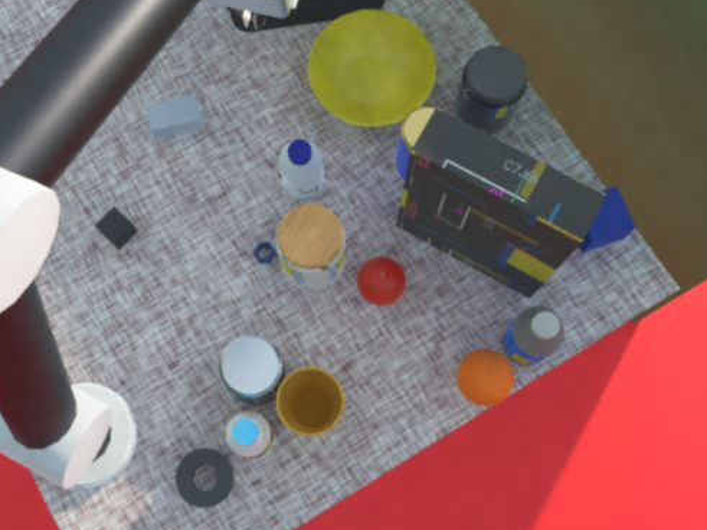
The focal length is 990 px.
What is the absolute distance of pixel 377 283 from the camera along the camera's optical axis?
4.045 feet

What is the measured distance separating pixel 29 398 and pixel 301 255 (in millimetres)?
389

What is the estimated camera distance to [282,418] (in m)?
1.149

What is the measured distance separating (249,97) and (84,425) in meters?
0.533

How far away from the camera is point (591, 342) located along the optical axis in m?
1.277

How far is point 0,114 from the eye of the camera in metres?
0.666

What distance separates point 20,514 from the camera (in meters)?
1.922

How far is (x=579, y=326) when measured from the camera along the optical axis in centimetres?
128.2

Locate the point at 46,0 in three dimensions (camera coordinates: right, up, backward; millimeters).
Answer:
(-441, 380, -1380)

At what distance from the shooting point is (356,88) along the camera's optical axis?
1349 mm

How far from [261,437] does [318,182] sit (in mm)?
335

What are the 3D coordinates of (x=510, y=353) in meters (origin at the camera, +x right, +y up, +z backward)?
(0.193, -0.109, -1.247)

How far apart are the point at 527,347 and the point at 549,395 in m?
0.849

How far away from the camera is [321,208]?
3.880 feet

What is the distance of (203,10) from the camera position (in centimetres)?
137.8

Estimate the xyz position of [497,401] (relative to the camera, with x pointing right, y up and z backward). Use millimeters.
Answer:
(172, -163, -1215)
